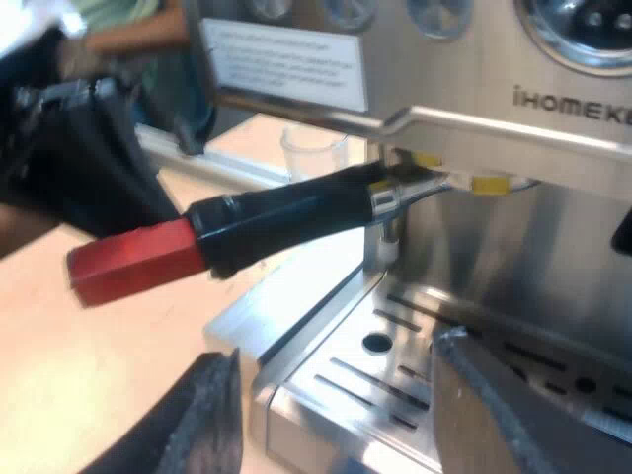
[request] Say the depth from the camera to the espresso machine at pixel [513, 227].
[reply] That's 12.9 inches.
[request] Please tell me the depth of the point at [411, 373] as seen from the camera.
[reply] Depth: 13.4 inches.
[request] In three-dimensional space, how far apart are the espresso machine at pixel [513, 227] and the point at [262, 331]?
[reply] The distance is about 6.6 inches.
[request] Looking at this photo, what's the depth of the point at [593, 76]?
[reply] Depth: 5.9 inches.
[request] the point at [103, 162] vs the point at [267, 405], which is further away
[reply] The point at [267, 405] is further away.
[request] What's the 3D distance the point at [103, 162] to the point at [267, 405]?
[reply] Roughly 6.8 inches in a straight line.
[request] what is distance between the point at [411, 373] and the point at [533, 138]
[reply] Just about 7.8 inches.
